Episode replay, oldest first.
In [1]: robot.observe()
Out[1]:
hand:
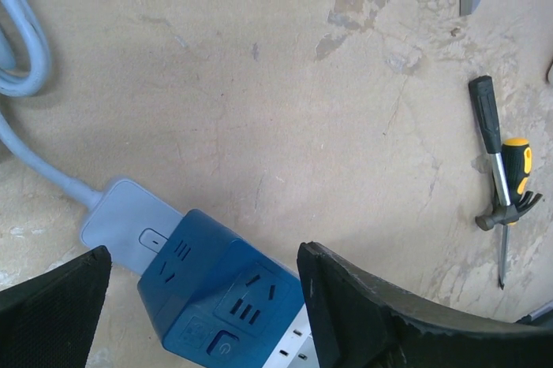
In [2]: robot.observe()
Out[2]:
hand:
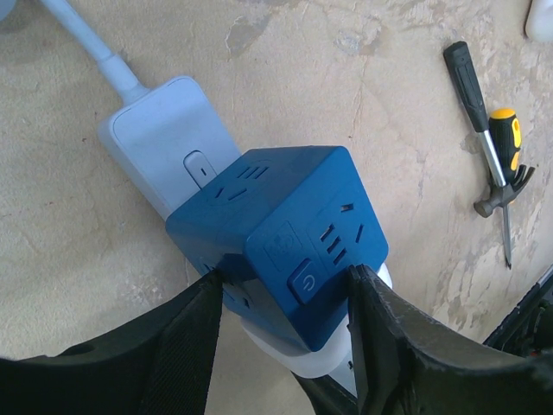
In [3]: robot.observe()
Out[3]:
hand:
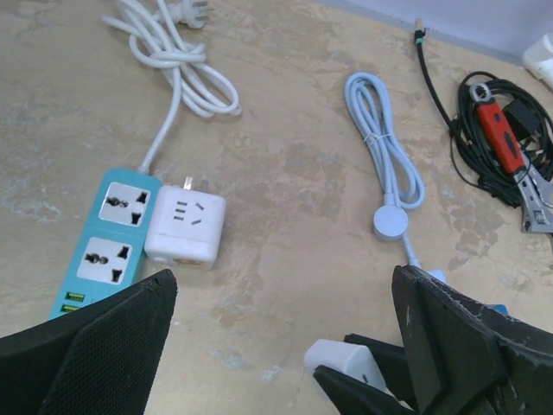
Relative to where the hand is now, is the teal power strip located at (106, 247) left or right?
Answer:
left
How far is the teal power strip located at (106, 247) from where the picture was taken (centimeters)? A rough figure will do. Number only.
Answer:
30
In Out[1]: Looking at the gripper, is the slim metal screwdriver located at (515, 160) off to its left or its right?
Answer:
right
